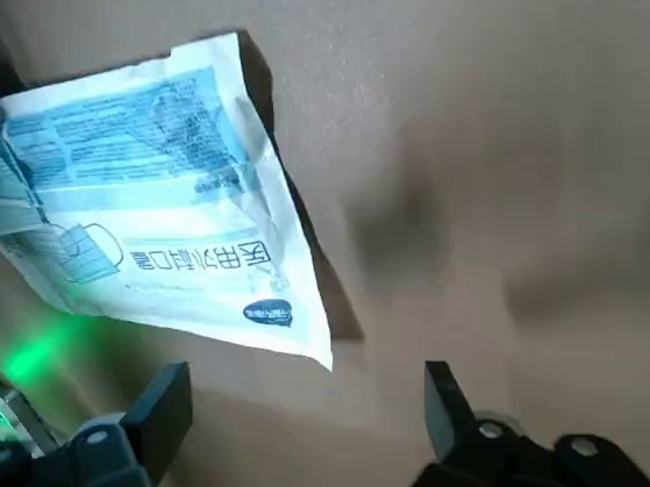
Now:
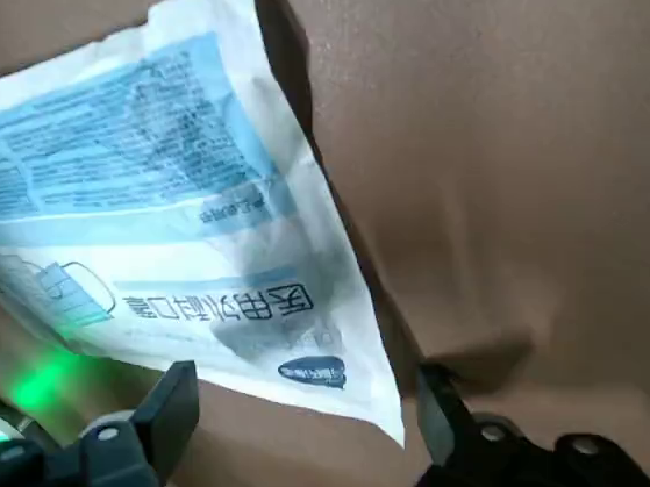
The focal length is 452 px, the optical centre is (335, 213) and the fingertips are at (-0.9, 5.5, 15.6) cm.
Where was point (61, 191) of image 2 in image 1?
[92, 167]
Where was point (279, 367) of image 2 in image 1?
[244, 309]
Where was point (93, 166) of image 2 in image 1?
[121, 150]
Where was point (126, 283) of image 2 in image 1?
[133, 239]
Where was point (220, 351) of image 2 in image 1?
[200, 297]
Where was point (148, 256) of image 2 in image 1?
[152, 221]
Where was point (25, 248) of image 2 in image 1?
[55, 212]
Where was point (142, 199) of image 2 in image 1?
[154, 174]
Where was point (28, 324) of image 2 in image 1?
[38, 287]
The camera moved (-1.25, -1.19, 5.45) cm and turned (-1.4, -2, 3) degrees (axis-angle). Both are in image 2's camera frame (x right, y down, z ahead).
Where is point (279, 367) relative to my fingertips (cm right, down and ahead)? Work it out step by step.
In image 1: (244, 309)
Lens distortion: small
Without the rotation = (244, 309) rotated by (1.4, 2, -3) degrees = (266, 301)
Disparity in y = 301 - 367 = -66 px
Pixels from centre = 301 - 213 = 88 px
Depth = (focal length × move down - pixels from centre × move ahead) / disparity = (452 × (-1.19) - 88 × 5.45) / (-66) = (-537.88 - 479.6) / (-66) = -1017.48 / (-66) = 15.4 cm
Right of the camera = (x - centre x) × depth / focal length = (279 - 335) × 15.4 / 452 = -1.9 cm
Down from the camera = (y - centre y) × depth / focal length = (367 - 213) × 15.4 / 452 = 5.2 cm
From the fingertips = (right, down, depth) - fingertips = (-1.9, 5.2, 15.4) - (-0.9, 5.5, 15.6) = (-1.0, -0.3, -0.2) cm
Between the fingers? yes
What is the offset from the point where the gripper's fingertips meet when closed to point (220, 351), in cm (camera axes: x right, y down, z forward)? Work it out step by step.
In image 1: (200, 297)
Lens distortion: small
Without the rotation = (200, 297) rotated by (1.4, 2, -3) degrees = (222, 291)
Disparity in y = 291 - 351 = -60 px
Pixels from centre = 291 - 213 = 78 px
Depth = (focal length × move down - pixels from centre × move ahead) / disparity = (452 × (-1.19) - 78 × 5.45) / (-60) = (-537.88 - 425.1) / (-60) = -962.98 / (-60) = 16.0 cm
Right of the camera = (x - centre x) × depth / focal length = (220 - 335) × 16.0 / 452 = -4.1 cm
Down from the camera = (y - centre y) × depth / focal length = (351 - 213) × 16.0 / 452 = 4.9 cm
From the fingertips = (right, down, depth) - fingertips = (-4.1, 4.9, 16.0) - (-0.9, 5.5, 15.6) = (-3.2, -0.6, 0.4) cm
Between the fingers? maybe
